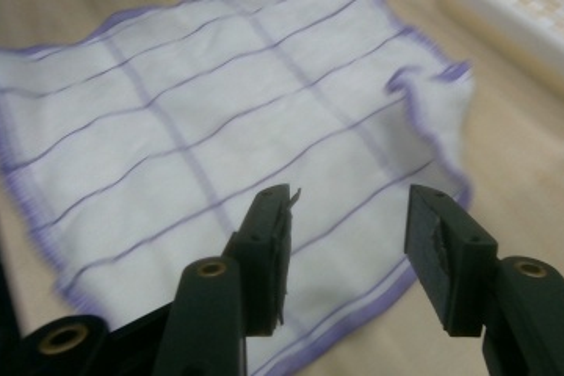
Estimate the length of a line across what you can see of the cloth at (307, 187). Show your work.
Actual size: about 24.9 cm
Edge pixels: (8, 187), (469, 187)
Size in pixels = 469 - 8 = 461 px
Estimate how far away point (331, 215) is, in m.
0.176
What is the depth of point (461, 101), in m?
0.216
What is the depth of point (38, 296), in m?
0.155
